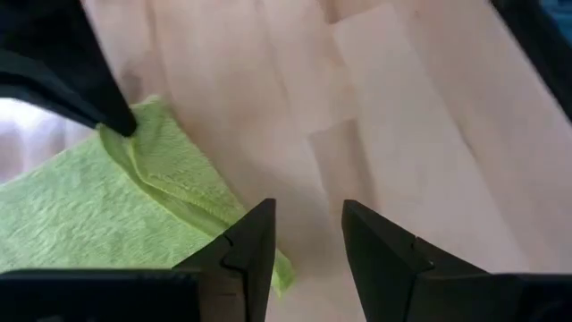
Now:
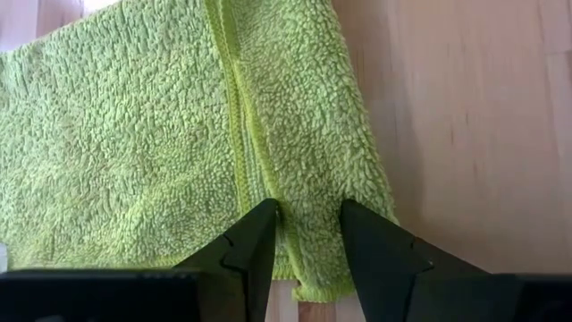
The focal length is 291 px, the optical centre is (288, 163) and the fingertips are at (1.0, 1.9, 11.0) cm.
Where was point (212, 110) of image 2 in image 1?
[125, 222]
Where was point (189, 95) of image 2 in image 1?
[107, 215]
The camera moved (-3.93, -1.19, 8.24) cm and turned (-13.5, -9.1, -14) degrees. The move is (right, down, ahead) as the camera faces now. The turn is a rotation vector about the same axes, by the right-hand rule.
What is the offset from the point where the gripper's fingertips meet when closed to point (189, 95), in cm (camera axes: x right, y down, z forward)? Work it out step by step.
Same point in image 1: (107, 215)
Lens distortion: small, but the parallax is too slight for a reliable depth
Depth by eye ≈ 13.5 cm
Right of the camera = (x − centre x) × depth ÷ focal length = (189 − 288) × 13.5 ÷ 291 = -4.6 cm
Down from the camera = (y − centre y) × depth ÷ focal length = (95 − 163) × 13.5 ÷ 291 = -3.2 cm
Offset = (right, down, depth) − fingertips = (-4.6, -3.2, 13.5) − (1.0, 1.9, 11.0) = (-5.6, -5.1, 2.5) cm
If I closed now, would that point be between the fingertips? no
